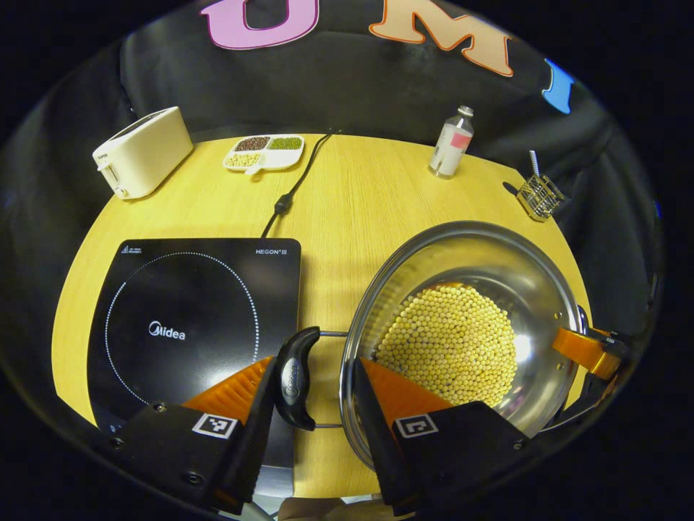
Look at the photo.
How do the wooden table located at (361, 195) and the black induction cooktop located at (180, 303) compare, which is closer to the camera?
the black induction cooktop
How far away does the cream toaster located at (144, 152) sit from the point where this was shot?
26.5 centimetres
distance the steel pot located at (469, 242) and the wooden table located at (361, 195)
22.9 centimetres
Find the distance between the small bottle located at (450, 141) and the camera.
36.4 centimetres
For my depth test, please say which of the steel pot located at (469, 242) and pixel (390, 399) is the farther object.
the steel pot located at (469, 242)
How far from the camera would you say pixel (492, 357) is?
18.8 centimetres
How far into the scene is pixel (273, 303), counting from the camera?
20.7 centimetres
